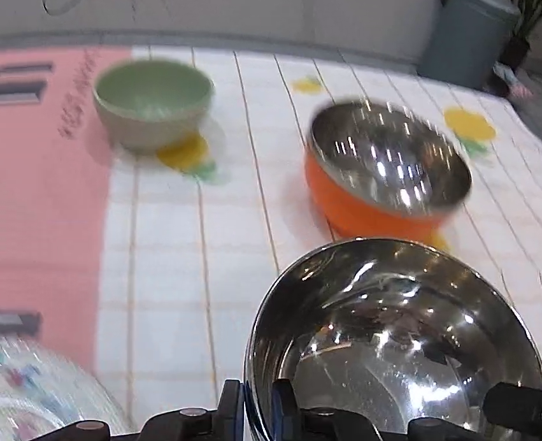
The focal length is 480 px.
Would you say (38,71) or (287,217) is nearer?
(287,217)

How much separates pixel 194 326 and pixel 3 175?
0.20 meters

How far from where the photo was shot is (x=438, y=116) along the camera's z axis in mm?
526

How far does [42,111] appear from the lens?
390 mm

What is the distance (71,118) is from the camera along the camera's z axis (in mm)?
389

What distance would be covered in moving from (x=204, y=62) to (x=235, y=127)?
0.12 meters

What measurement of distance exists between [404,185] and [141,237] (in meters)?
0.20

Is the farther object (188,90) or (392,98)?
(392,98)

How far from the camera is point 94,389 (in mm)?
210

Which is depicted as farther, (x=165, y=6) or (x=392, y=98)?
(x=165, y=6)

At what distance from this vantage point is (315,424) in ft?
0.32

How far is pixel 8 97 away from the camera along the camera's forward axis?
0.40m

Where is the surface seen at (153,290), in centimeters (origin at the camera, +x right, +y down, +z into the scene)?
(-7.3, 4.2, 28.7)

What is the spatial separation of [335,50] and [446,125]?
1134 mm

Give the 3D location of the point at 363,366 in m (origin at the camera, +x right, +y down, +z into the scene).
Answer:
(0.039, 0.061, 0.191)

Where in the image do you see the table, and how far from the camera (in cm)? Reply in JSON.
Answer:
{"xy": [198, 248], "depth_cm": 31.7}

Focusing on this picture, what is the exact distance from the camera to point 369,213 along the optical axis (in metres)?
0.30

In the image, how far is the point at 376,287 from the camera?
0.662 ft

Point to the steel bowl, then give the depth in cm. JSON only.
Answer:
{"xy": [395, 357], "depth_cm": 19.6}
